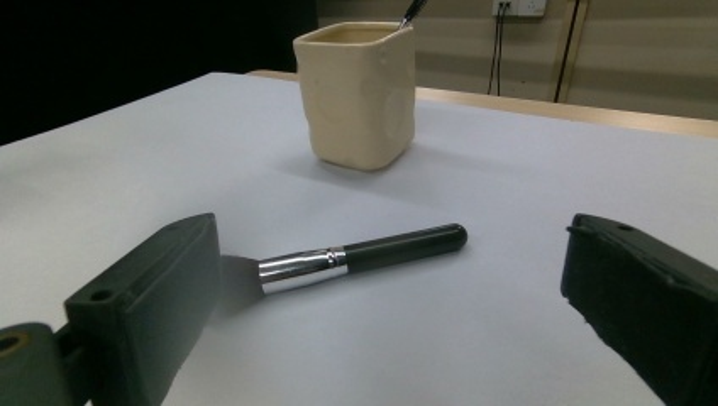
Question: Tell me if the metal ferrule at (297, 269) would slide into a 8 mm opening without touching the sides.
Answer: No

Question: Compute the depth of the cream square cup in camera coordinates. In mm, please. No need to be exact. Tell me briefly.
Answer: About 262 mm.

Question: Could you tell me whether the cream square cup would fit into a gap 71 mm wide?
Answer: No

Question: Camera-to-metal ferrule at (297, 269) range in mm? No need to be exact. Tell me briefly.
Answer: About 214 mm.

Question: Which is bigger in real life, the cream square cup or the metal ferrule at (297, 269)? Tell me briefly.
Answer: The cream square cup, in real size.

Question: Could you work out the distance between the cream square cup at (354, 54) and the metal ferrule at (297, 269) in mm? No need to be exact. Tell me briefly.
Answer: They're about 156 mm apart.

